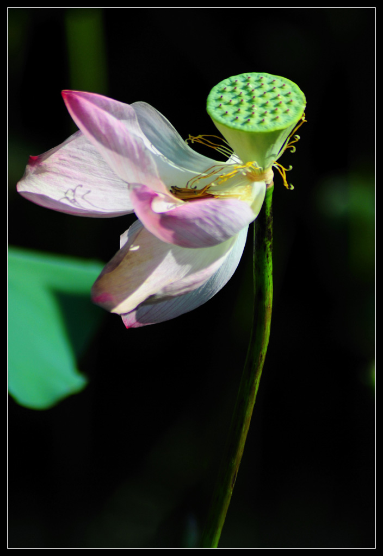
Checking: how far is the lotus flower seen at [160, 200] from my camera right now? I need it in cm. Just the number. 34.5
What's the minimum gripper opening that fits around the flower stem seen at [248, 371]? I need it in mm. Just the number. 10
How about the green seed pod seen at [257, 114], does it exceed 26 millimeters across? Yes
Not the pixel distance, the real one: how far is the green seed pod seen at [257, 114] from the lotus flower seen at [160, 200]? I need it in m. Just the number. 0.070
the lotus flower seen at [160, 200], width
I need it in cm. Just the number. 13.4
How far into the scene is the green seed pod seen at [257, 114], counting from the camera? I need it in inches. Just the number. 14.2
